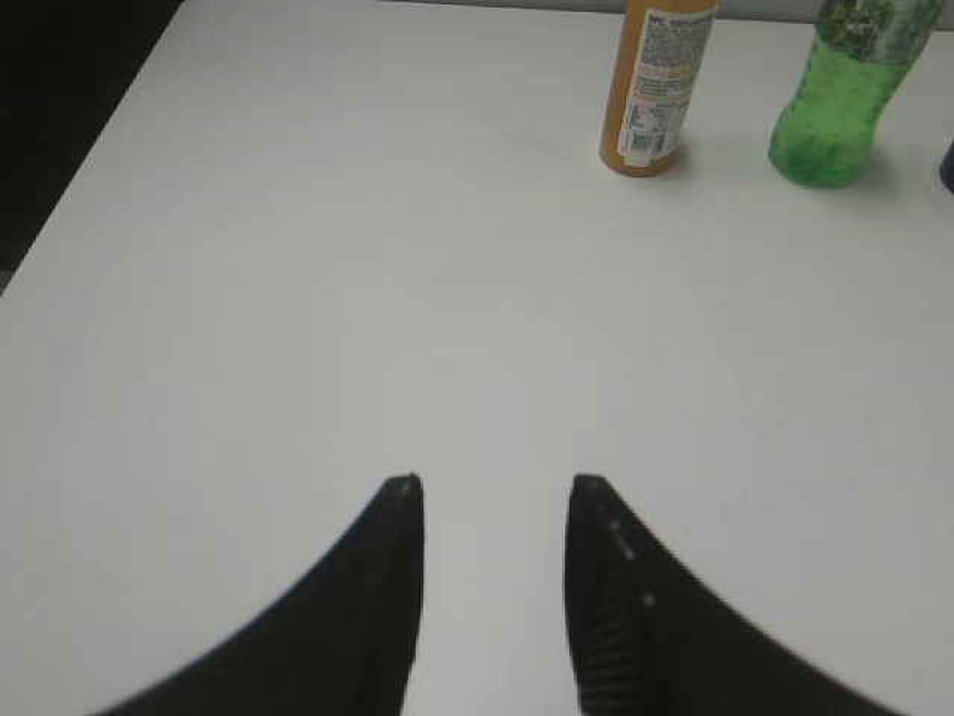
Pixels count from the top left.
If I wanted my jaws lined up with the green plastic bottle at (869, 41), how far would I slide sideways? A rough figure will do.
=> Right 21 centimetres.
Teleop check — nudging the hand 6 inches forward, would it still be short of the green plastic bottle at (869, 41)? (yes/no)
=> Yes.
